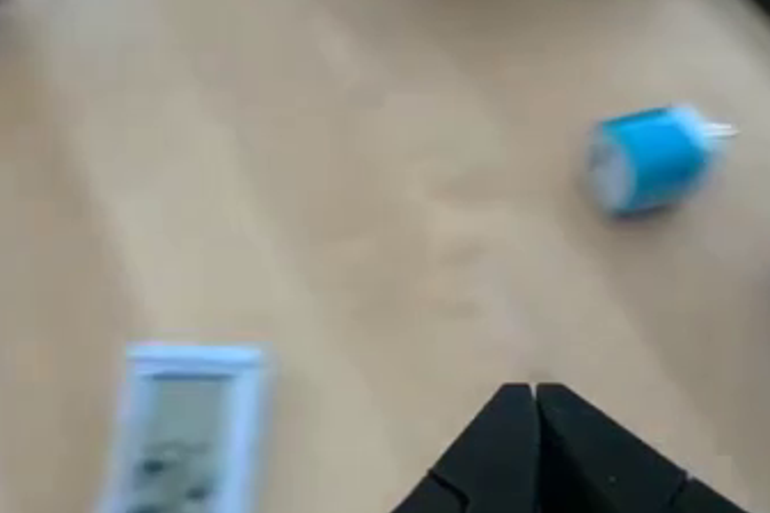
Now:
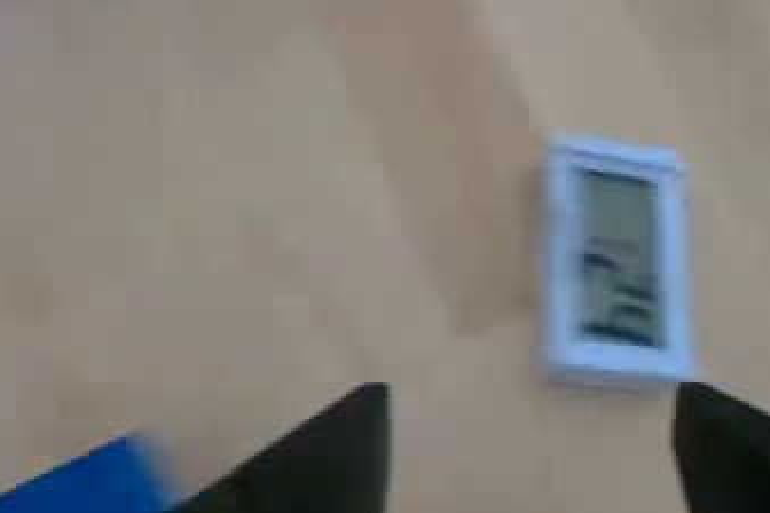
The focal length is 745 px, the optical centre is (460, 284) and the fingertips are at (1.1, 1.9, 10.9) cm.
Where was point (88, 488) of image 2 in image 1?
out of view
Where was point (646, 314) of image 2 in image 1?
[201, 511]
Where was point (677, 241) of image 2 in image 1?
[247, 432]
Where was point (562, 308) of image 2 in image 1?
out of view
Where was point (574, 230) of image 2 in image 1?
[135, 440]
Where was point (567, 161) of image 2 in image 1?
[143, 371]
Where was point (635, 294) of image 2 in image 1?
[195, 492]
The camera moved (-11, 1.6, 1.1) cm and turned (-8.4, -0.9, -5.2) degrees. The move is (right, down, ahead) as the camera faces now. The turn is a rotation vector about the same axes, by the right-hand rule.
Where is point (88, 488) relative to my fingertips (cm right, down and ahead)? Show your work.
Match in image 1: out of view, so can't triangulate
Estimated depth ≈ 13.9 cm
Right of the camera = (x - centre x) × depth / focal length = (88 - 460) × 13.9 / 745 = -6.9 cm
Down from the camera = (y - centre y) × depth / focal length = (488 - 284) × 13.9 / 745 = 3.8 cm
Offset = (right, down, depth) - fingertips = (-6.9, 3.8, 13.9) - (1.1, 1.9, 10.9) = (-8.0, 1.9, 3.0) cm
Between the fingers? no
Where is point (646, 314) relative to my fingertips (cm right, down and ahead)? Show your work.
Match in image 1: (201, 511)
Lens distortion: small
Without the rotation = (201, 511) rotated by (8.4, 0.9, 5.2) degrees = (208, 373)
Parallax in x = 208 - 646 = -438 px
Pixels from centre = 208 - 460 = -252 px
Depth = (focal length × move right - pixels from centre × move ahead) / parallax = (745 × (-11) - (-252) × 1.1) / (-438) = (-8195 - (-277.2)) / (-438) = -7917.8 / (-438) = 18.1 cm
Right of the camera = (x - centre x) × depth / focal length = (646 - 460) × 18.1 / 745 = 4.5 cm
Down from the camera = (y - centre y) × depth / focal length = (314 - 284) × 18.1 / 745 = 0.7 cm
Offset = (right, down, depth) - fingertips = (4.5, 0.7, 18.1) - (1.1, 1.9, 10.9) = (3.4, -1.2, 7.2) cm
Between the fingers? no
